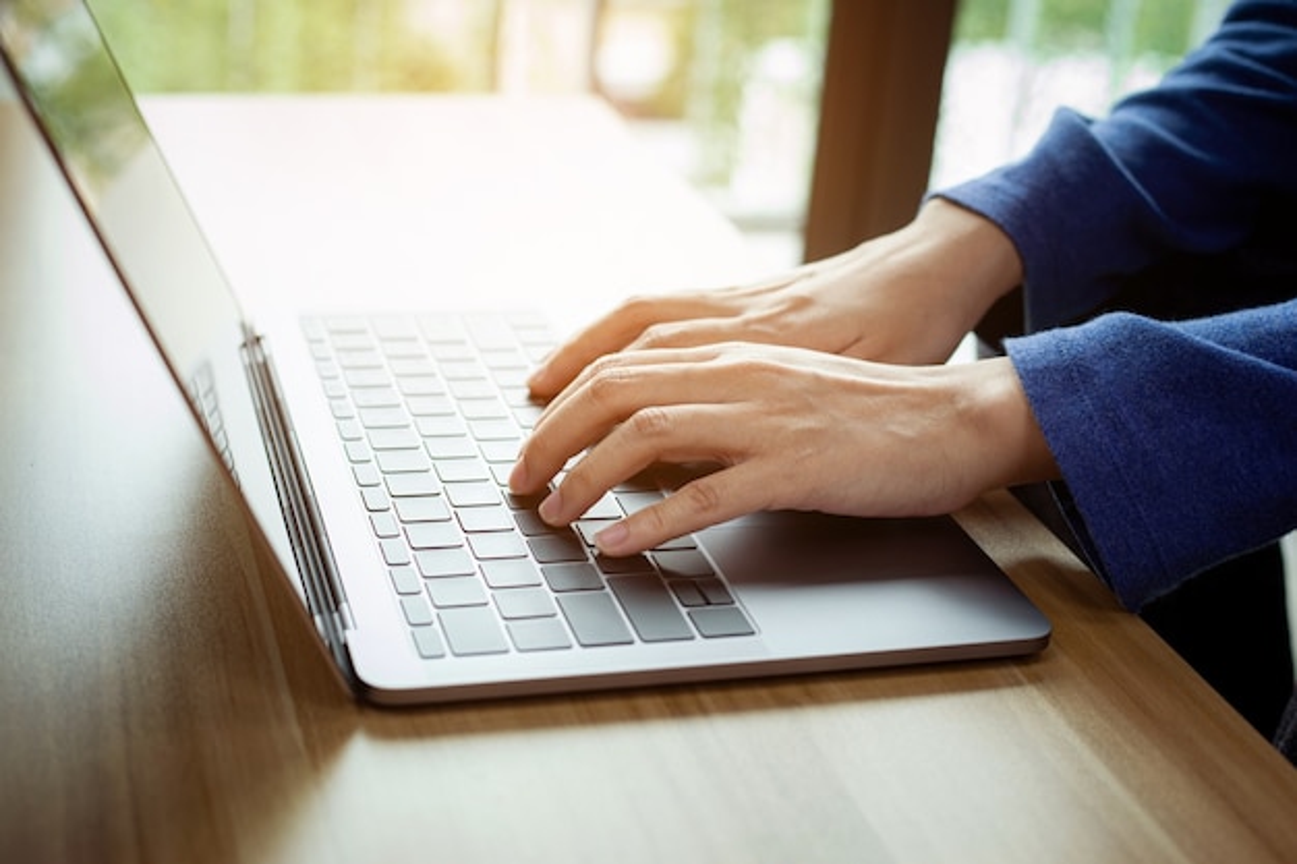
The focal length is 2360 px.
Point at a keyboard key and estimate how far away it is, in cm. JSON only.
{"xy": [651, 608], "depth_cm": 76.8}
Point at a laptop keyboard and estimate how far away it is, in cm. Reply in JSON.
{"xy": [465, 502], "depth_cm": 83.2}
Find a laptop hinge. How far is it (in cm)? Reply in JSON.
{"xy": [299, 502], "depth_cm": 82.8}
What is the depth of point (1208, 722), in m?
0.752
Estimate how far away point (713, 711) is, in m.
0.733
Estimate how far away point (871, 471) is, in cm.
81.8
